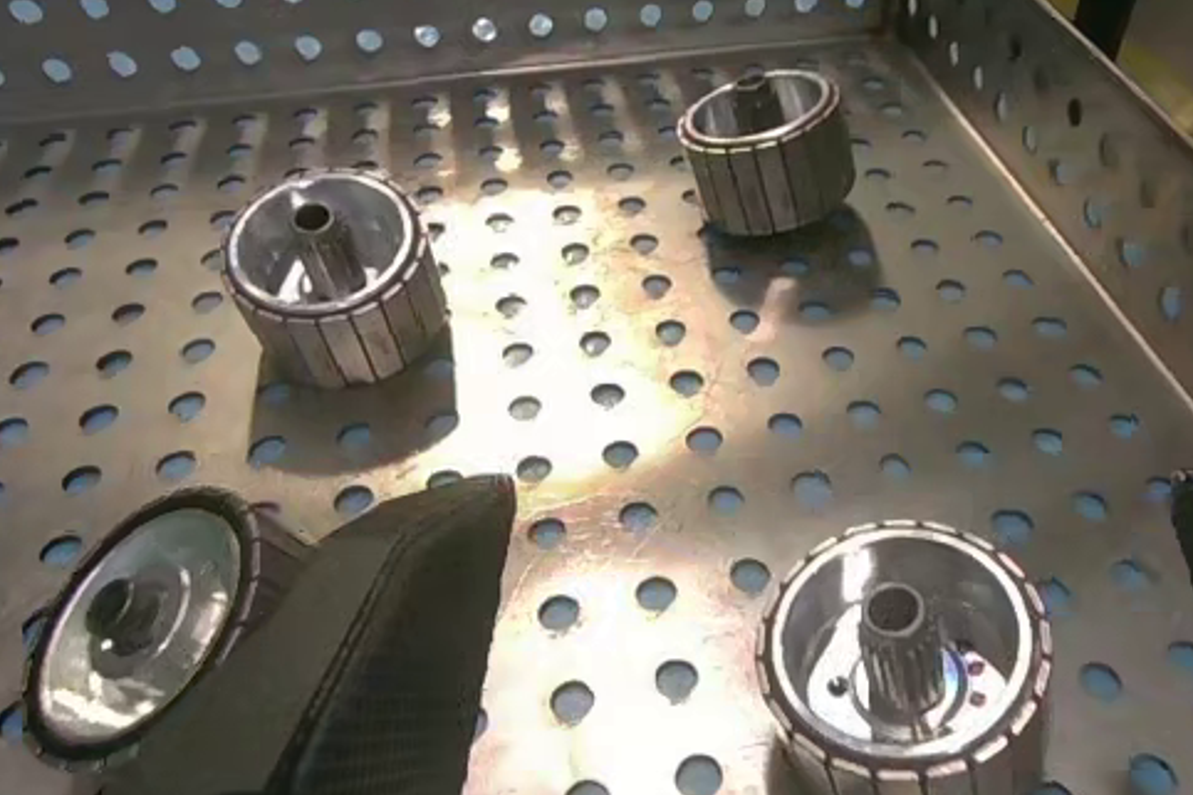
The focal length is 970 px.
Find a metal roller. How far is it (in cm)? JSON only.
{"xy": [902, 647], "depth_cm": 12.6}
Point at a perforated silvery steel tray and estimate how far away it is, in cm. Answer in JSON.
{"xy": [1045, 315], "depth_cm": 19.7}
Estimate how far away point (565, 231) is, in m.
0.215
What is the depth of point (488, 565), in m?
0.097
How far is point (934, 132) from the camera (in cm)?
24.5
